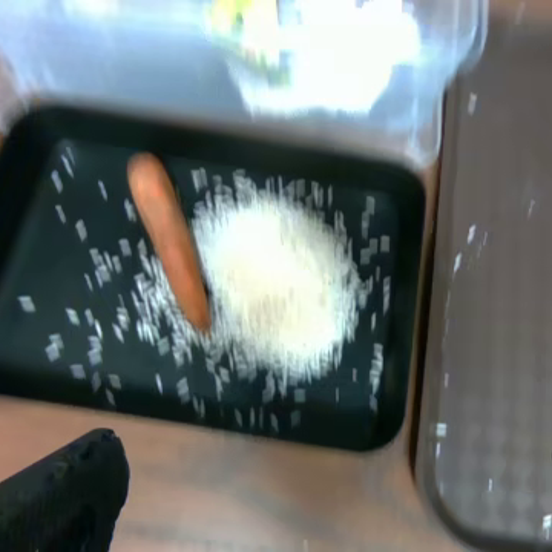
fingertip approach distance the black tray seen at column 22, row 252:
22.4 cm
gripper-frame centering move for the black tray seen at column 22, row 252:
left: 20.5 cm and down: 5.5 cm
